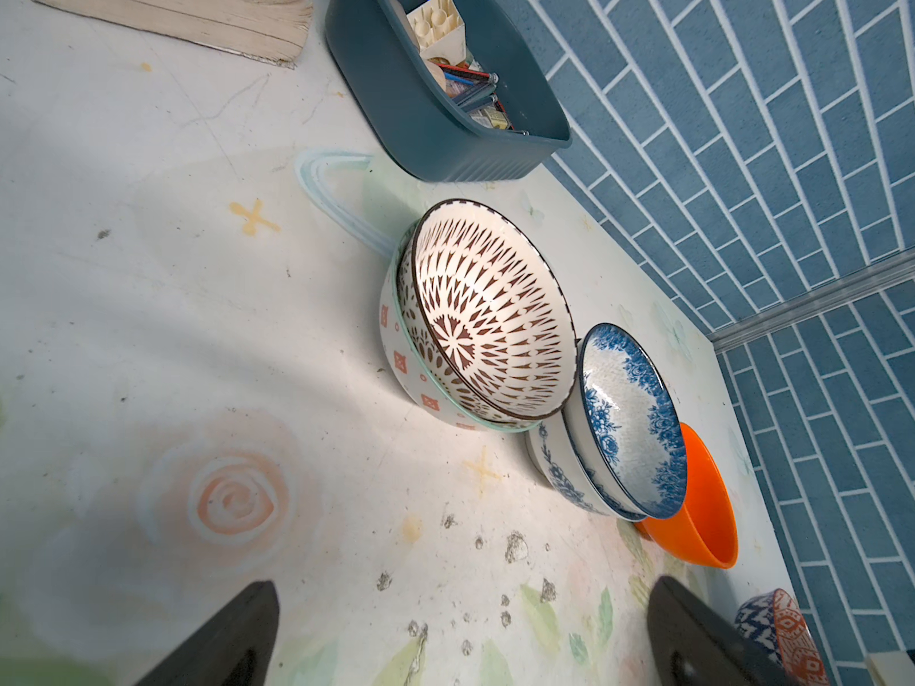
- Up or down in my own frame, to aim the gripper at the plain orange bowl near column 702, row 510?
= down
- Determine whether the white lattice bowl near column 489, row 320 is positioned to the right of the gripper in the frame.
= Yes
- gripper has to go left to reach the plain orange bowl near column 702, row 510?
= No
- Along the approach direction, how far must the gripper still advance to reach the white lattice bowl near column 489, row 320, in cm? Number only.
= 18
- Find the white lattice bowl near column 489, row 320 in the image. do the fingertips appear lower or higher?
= Lower
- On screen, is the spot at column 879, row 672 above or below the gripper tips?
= Below
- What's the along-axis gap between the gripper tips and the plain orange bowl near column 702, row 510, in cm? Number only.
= 18
